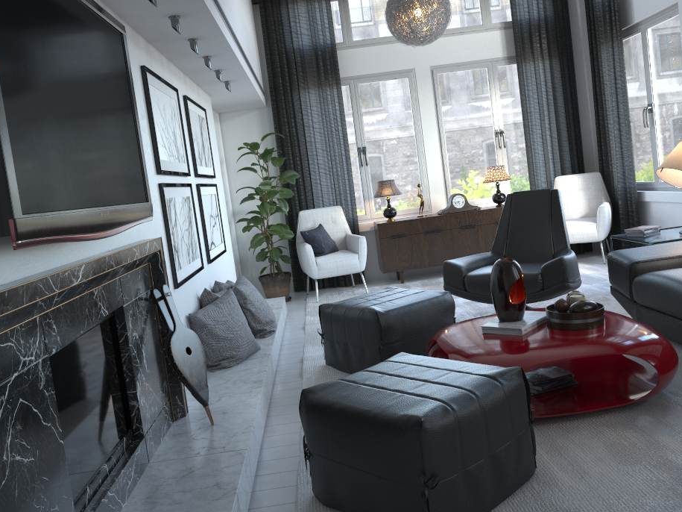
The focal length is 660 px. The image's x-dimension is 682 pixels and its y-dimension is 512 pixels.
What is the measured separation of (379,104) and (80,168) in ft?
17.0

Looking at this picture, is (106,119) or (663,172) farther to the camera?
(663,172)

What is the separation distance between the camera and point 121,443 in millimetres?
2224

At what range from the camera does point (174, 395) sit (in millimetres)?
2783

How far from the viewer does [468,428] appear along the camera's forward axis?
195 cm

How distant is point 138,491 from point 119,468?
109 millimetres

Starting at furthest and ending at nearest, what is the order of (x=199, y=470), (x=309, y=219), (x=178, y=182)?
(x=309, y=219) → (x=178, y=182) → (x=199, y=470)

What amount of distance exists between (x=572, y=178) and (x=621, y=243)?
78 centimetres

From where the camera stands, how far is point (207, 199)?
451cm

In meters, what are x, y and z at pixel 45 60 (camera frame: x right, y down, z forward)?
(-0.74, -0.49, 1.64)

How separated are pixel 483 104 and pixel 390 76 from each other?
3.28 ft

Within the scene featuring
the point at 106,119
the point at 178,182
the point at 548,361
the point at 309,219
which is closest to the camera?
the point at 106,119

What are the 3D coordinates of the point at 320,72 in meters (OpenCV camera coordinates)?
(-0.20, -1.80, 6.45)

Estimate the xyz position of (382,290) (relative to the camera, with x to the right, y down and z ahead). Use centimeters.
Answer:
(25, 21, 399)

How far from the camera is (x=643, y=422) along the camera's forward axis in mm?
2493

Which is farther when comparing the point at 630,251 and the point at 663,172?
the point at 663,172

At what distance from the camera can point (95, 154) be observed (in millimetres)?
1938

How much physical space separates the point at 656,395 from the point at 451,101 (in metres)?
4.51

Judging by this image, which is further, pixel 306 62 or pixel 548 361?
pixel 306 62

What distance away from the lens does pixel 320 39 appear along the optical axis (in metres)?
6.47

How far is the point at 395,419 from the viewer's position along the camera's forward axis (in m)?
1.91

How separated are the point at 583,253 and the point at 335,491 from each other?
5288 millimetres

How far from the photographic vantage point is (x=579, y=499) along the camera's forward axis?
2031 mm
